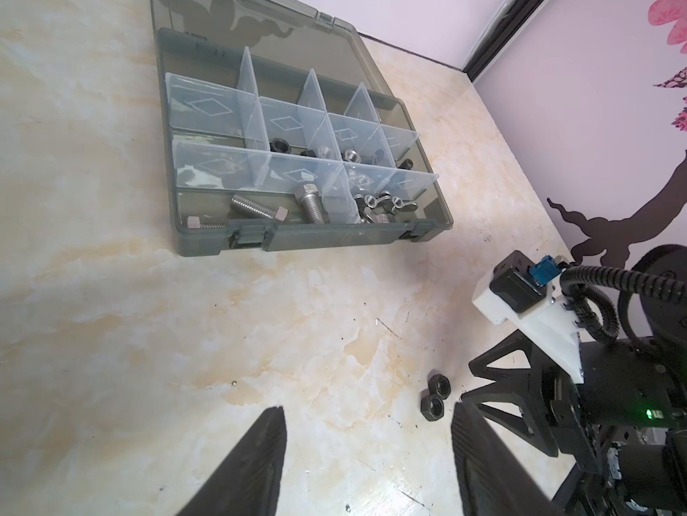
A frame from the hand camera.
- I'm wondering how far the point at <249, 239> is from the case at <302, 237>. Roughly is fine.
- 5cm
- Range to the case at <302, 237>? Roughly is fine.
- 28cm
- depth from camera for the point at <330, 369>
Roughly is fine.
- 28cm
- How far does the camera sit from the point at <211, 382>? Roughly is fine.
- 23cm
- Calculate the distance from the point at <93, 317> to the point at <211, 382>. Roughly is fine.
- 9cm
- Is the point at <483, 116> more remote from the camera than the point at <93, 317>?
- yes
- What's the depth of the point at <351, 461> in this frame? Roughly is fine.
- 25cm
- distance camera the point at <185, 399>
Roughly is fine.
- 22cm
